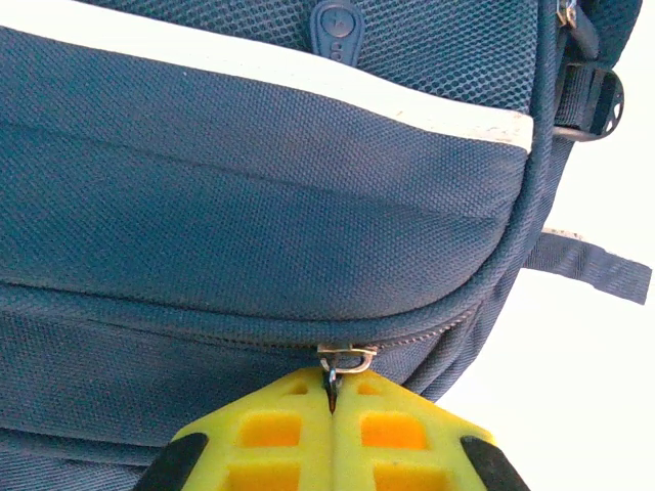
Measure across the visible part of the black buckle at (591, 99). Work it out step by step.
True span ~ 2.9 cm
Endpoints: (585, 140), (597, 66)
Span in the image = sqrt((597 - 585)**2 + (140 - 66)**2) = 75 px
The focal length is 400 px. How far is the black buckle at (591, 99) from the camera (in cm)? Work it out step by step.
Distance = focal length * true span / span in the image = 400 * 2.9 / 75 = 15.5 cm
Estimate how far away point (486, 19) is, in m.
0.102
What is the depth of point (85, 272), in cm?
7.4
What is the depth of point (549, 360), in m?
0.235
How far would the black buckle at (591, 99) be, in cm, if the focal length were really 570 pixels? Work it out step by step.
Distance = focal length * true span / span in the image = 570 * 2.9 / 75 = 22.0 cm
